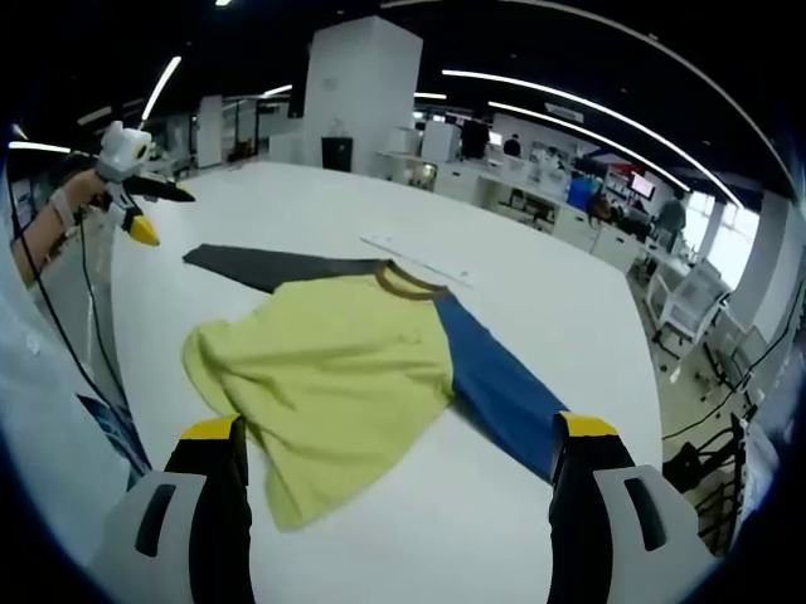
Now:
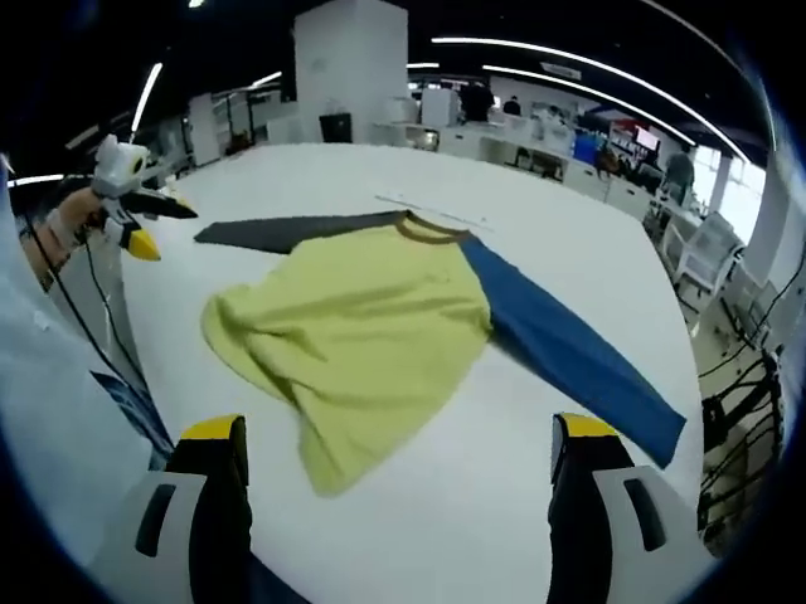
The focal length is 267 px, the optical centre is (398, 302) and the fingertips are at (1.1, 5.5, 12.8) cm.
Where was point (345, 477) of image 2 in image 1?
[304, 519]
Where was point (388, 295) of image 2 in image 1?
[359, 352]
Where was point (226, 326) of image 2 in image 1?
[205, 362]
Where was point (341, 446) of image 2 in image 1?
[302, 491]
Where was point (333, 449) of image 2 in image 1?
[294, 494]
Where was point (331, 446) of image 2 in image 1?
[293, 491]
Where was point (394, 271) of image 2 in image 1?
[368, 327]
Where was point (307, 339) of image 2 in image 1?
[279, 387]
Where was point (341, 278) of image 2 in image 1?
[317, 329]
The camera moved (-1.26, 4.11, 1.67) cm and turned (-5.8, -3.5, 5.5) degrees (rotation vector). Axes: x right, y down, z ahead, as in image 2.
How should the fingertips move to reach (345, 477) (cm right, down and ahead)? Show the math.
In image 1: (304, 519)
Lens distortion: too large to triangulate
Estimated depth: about 17.0 cm
Right of the camera: about -4.1 cm
Down from the camera: about 13.5 cm
Offset = (right, down, depth) - fingertips = (-4.1, 13.5, 17.0) - (1.1, 5.5, 12.8) = (-5.2, 8.0, 4.2) cm
Between the fingers? no
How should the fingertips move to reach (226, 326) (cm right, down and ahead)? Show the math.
In image 1: (205, 362)
Lens distortion: too large to triangulate
Estimated depth: about 27.5 cm
Right of the camera: about -21.0 cm
Down from the camera: about 3.0 cm
Offset = (right, down, depth) - fingertips = (-21.0, 3.0, 27.5) - (1.1, 5.5, 12.8) = (-22.1, -2.5, 14.7) cm
Between the fingers? no
